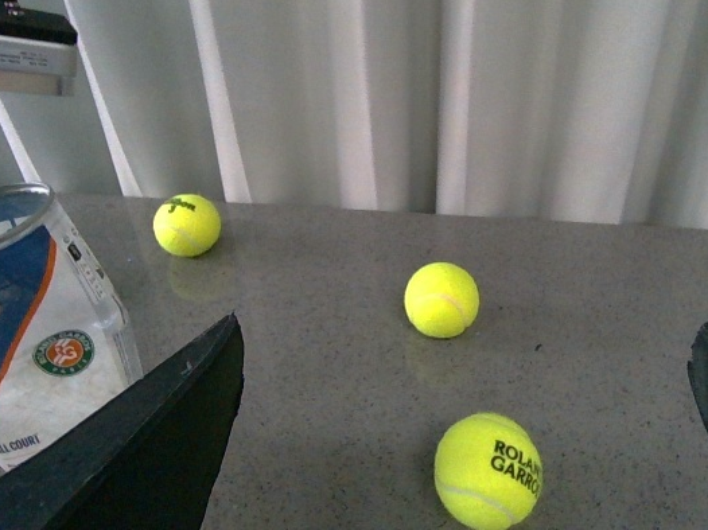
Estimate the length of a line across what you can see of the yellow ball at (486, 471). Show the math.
Actual size: about 6.6 cm
Endpoints: (435, 471), (541, 471)
Size in pixels = 541 - 435 = 106 px
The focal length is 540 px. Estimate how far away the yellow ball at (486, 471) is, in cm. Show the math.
Depth = focal length * actual size / size in pixels = 540 * 6.6 / 106 = 33.6 cm
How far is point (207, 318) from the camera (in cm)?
52.0
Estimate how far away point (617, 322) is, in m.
0.520
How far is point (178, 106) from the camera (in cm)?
68.3
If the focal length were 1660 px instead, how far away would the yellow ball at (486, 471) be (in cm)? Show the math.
Depth = focal length * actual size / size in pixels = 1660 * 6.6 / 106 = 103.4 cm
